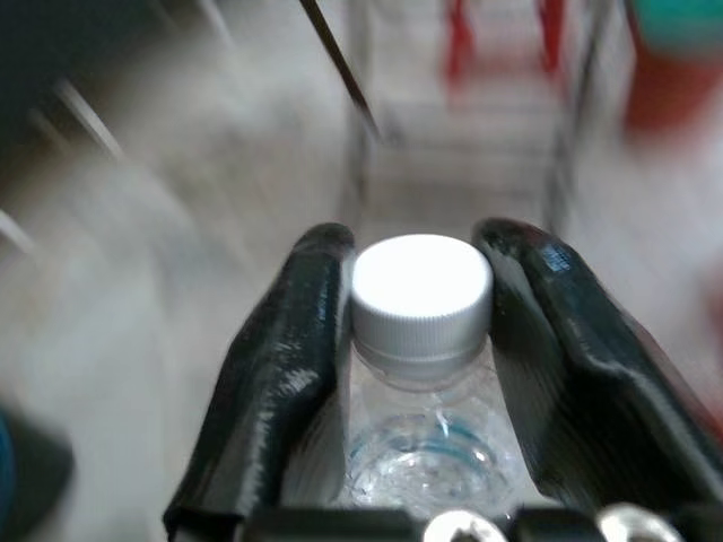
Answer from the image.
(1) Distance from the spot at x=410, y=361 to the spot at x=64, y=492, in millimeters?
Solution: Straight line: 1000 mm.
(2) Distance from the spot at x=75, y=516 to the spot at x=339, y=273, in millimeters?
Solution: Straight line: 981 mm.
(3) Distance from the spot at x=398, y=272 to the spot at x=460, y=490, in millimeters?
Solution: Straight line: 46 mm.
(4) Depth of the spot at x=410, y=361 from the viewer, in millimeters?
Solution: 77 mm.
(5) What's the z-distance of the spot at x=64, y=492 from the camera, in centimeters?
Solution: I'd estimate 82.4 cm.
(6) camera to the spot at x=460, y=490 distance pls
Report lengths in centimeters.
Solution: Looks like 9.1 cm.
